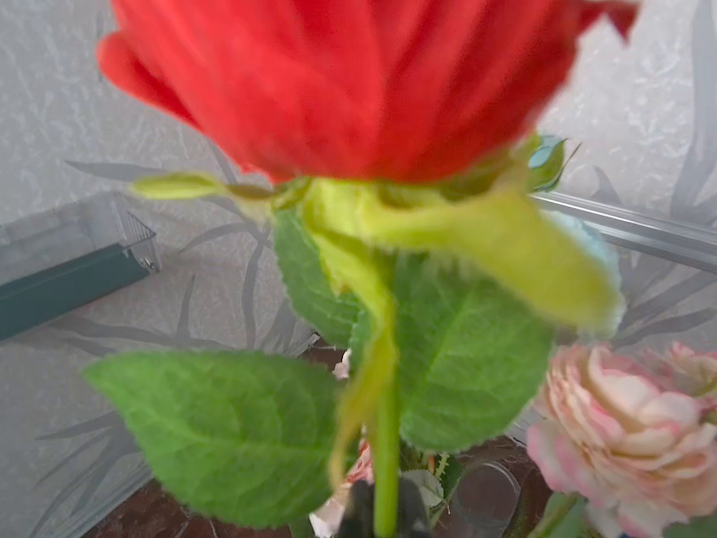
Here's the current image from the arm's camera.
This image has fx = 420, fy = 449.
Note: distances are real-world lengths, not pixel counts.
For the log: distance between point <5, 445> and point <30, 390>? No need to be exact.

around 79 mm

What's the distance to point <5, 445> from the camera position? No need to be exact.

around 617 mm

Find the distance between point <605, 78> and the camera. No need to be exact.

around 411 mm

